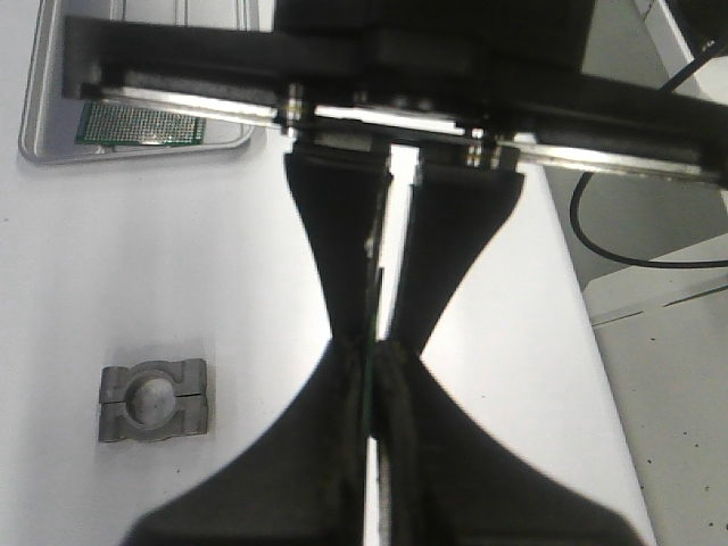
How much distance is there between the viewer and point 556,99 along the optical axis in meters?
0.12

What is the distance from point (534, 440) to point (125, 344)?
0.23 meters

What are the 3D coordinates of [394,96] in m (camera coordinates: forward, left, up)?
(0.121, -0.006, 0.033)

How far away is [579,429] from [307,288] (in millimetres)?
167

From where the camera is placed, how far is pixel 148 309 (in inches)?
12.59

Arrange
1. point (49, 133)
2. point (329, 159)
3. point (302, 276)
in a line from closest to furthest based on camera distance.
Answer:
point (329, 159)
point (302, 276)
point (49, 133)

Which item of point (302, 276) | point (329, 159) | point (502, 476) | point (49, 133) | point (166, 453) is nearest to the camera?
point (502, 476)

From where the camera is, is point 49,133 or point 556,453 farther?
point 49,133

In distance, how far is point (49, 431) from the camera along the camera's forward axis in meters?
0.29

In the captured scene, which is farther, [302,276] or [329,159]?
[302,276]

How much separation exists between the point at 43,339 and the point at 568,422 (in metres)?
0.29

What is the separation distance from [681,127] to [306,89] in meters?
0.08

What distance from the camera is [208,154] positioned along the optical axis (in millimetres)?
361

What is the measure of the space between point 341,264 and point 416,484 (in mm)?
64

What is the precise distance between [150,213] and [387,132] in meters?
0.26

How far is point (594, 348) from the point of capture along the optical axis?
316 millimetres

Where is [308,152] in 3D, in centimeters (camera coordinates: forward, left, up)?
(12.1, 1.2, 2.1)

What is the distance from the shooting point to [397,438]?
0.284ft

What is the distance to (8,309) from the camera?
1.043 ft

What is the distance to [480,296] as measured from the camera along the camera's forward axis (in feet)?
1.07

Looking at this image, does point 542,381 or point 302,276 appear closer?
point 542,381

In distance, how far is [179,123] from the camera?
366 millimetres

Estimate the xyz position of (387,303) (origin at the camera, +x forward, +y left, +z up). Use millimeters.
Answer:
(324, -13, -32)
